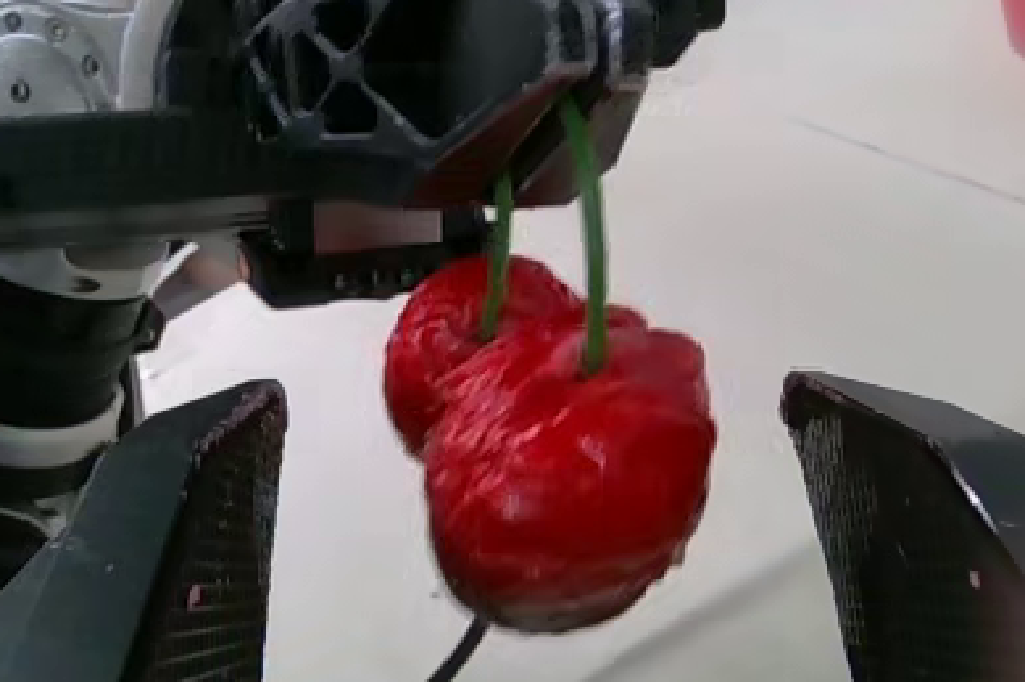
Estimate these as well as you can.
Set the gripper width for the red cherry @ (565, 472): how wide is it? 2.4cm.
